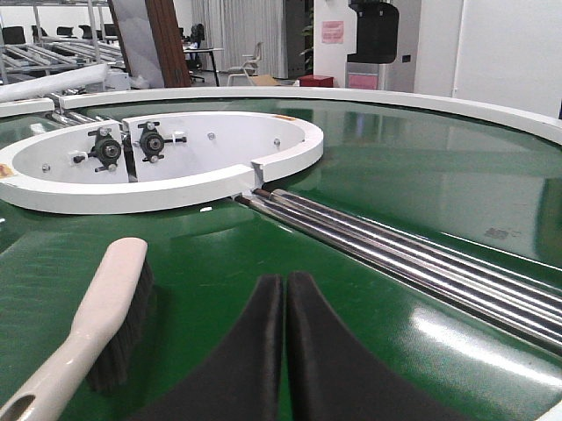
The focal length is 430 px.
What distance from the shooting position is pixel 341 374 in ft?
0.248

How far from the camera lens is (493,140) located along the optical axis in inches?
38.32

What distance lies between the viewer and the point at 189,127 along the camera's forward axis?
115.8cm

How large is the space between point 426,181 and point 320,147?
0.213 metres

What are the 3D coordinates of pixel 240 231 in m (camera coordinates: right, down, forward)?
(-0.054, 0.048, 0.573)

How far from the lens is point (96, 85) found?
1.977 m

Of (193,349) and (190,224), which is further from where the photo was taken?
(190,224)

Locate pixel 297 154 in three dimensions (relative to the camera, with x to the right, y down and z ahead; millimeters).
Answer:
(29, -71, 764)

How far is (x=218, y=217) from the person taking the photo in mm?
615

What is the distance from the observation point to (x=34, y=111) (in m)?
1.414

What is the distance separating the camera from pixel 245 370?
3.06 inches

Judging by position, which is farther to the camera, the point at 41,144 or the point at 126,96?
the point at 126,96

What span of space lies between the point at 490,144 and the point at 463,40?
2.773 metres

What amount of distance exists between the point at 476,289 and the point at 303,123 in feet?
2.139

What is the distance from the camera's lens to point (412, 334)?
374 millimetres

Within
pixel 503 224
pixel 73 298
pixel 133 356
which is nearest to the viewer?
pixel 133 356

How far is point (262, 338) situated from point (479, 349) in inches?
12.93

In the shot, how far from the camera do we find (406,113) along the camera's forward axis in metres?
1.303

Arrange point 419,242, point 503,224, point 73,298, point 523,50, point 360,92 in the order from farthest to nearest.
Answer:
point 523,50 > point 360,92 > point 503,224 > point 419,242 > point 73,298

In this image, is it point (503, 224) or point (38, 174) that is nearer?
point (503, 224)

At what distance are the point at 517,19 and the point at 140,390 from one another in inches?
138.31

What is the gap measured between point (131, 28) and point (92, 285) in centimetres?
209.9

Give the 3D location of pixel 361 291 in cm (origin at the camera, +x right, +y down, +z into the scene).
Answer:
(8.1, 9.8, 43.7)
